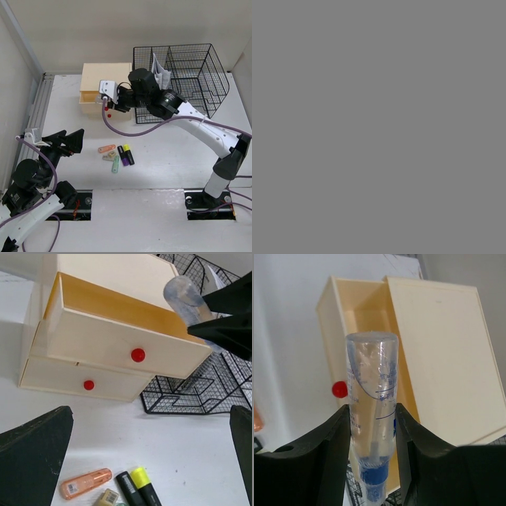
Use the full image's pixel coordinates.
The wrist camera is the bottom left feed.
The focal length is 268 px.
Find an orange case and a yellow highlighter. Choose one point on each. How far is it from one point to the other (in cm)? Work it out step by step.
Orange case: pixel (86, 483), depth ≈ 40.9 cm
Yellow highlighter: pixel (147, 494), depth ≈ 45.1 cm
Offset in the image plane ≈ 9.9 cm
Depth offset = 45.1 - 40.9 = 4.2 cm
Total distance = sqrt(offset in the image plane^2 + depth offset^2) = sqrt(9.9^2 + 4.2^2) = 10.8 cm
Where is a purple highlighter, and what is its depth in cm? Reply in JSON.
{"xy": [134, 504], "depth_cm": 43.0}
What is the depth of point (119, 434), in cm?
51.3
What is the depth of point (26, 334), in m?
0.462
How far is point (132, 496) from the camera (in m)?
0.436
